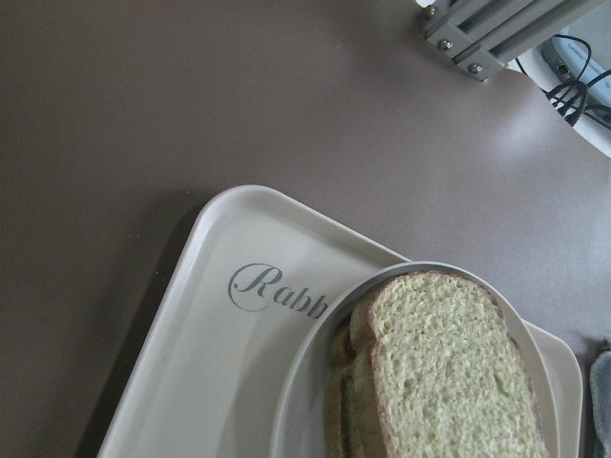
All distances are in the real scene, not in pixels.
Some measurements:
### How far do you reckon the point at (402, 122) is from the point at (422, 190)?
2.5 inches

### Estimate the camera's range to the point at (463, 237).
15.0 inches

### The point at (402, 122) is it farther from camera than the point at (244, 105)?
yes

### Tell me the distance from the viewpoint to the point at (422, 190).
14.9 inches

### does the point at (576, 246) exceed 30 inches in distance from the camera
no

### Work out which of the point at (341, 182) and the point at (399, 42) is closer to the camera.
the point at (341, 182)

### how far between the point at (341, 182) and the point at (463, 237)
4.8 inches

